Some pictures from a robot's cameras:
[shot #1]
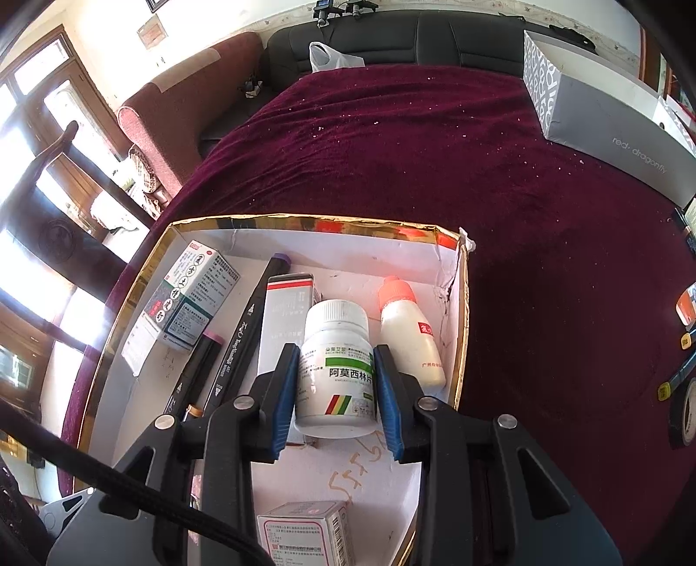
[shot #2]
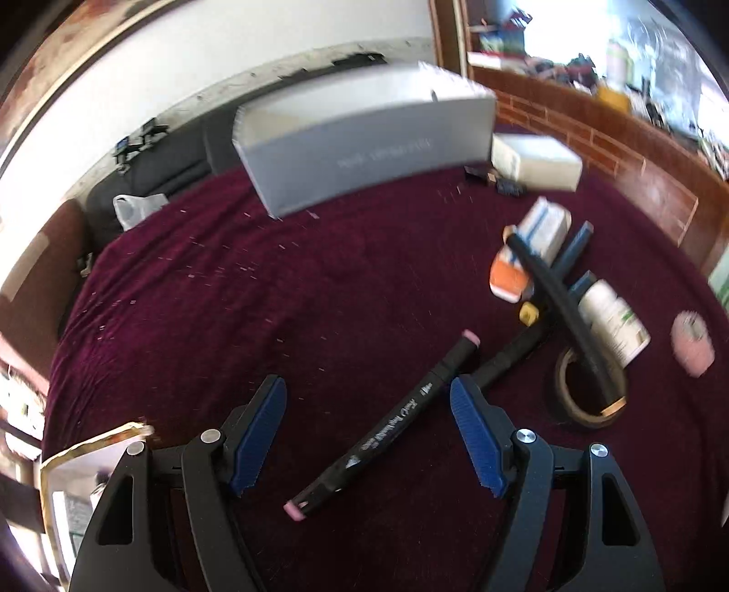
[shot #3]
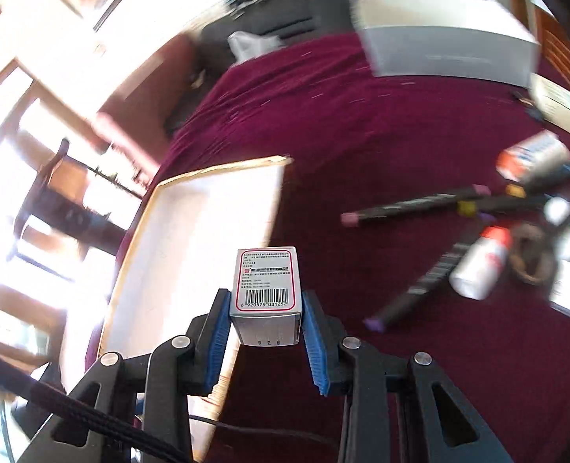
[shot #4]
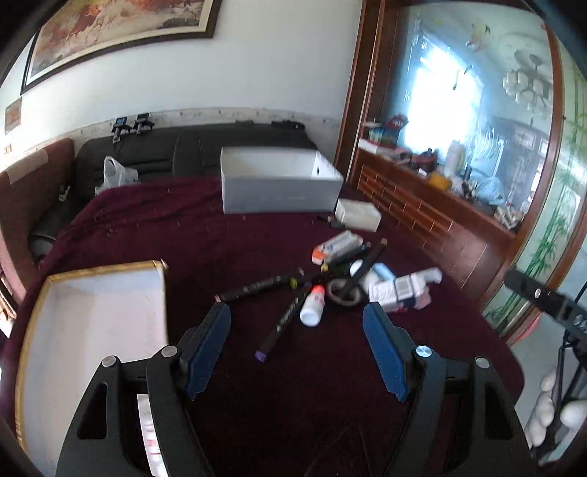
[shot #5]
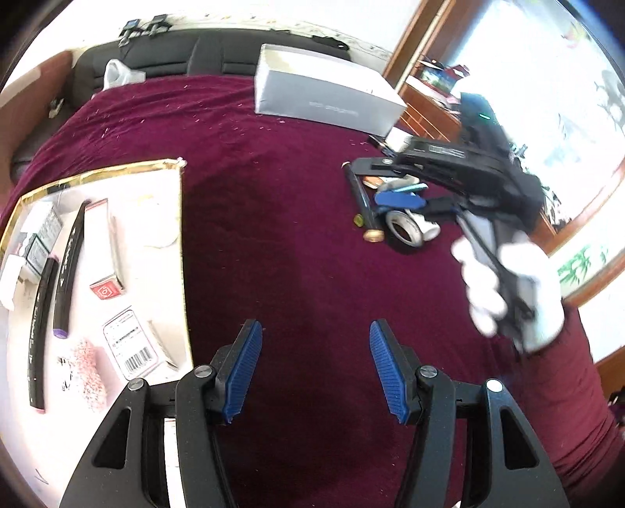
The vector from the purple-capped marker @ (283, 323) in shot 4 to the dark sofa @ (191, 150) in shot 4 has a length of 136.2 cm.
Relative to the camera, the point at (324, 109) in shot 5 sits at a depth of 38.5 cm.
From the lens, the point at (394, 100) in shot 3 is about 28.0 cm away.
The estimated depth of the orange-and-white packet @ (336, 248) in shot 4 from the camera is 41.7 cm.
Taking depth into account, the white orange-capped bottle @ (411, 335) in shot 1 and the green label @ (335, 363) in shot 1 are 4.3 cm apart.
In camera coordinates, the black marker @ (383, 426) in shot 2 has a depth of 13.5 cm.
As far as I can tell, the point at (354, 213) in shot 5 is 29.5 cm from the camera.
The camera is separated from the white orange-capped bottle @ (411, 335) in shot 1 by 12.1 cm.
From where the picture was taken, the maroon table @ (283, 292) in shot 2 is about 22.1 cm away.
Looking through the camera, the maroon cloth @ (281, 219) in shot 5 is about 25.1 cm away.
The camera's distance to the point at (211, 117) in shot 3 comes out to 46.4 cm.
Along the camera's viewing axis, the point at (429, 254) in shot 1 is 14.5 cm out.
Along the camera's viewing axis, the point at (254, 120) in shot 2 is 30.8 cm out.
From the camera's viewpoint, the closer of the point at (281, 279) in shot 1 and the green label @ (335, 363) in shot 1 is the green label @ (335, 363) in shot 1.
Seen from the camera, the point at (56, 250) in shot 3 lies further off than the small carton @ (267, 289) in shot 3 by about 181.8 cm.
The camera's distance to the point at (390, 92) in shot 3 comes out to 29.0 cm.
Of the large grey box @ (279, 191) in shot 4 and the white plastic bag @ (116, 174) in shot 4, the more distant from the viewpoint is the white plastic bag.
